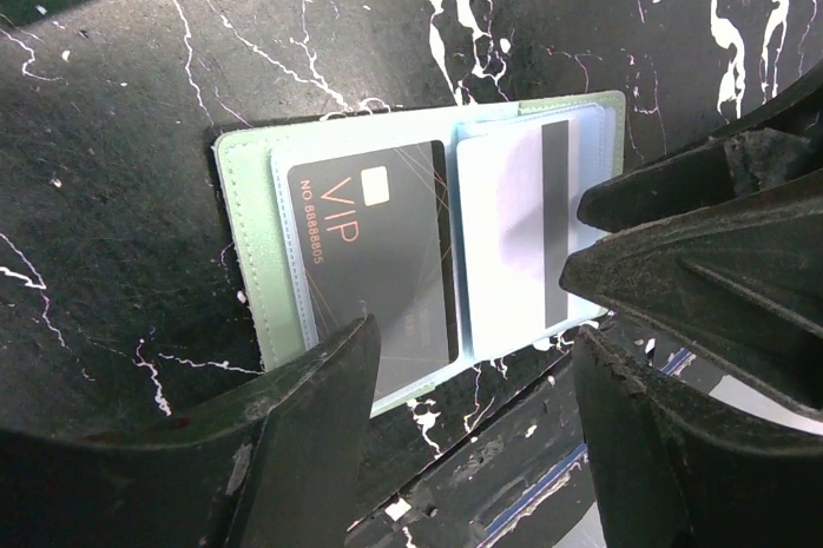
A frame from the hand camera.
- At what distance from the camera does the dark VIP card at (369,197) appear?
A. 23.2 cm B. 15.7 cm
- B
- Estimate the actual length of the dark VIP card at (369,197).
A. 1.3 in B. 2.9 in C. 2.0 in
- B
